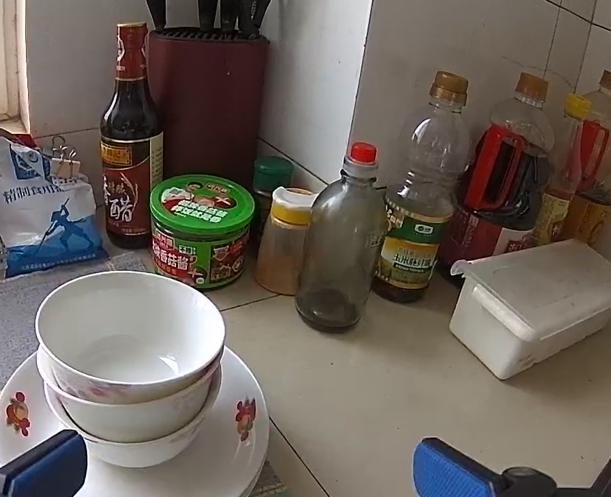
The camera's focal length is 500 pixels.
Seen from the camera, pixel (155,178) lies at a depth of 52.2cm.
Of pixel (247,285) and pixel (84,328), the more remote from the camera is pixel (247,285).
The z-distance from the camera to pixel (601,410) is 44.1cm.
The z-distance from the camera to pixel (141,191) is 51.5cm.
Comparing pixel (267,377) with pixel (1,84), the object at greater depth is pixel (1,84).
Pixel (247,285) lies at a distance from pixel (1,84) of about 42.3cm.
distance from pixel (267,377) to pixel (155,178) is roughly 24.9cm
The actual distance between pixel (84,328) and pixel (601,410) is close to 48.2cm.
